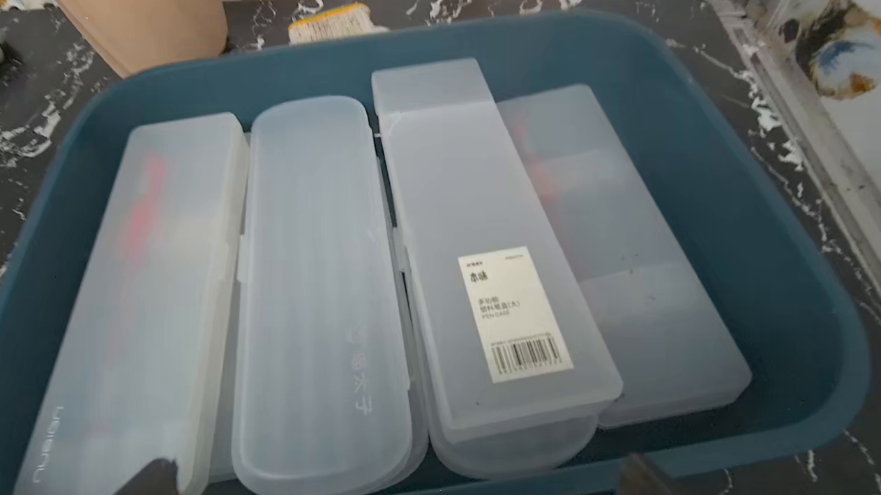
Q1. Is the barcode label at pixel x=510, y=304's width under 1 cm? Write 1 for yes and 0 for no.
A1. 0

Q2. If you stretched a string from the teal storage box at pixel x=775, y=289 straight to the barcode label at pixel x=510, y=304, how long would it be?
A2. It's about 11.4 cm.

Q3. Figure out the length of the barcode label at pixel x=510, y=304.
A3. About 5.3 cm.

